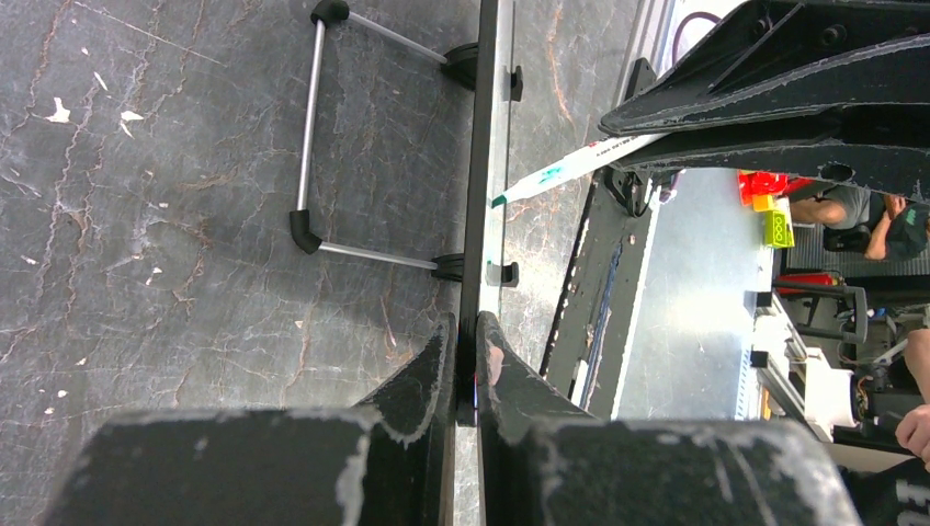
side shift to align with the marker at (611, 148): right by 58 millimetres
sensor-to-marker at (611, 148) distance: 188 millimetres
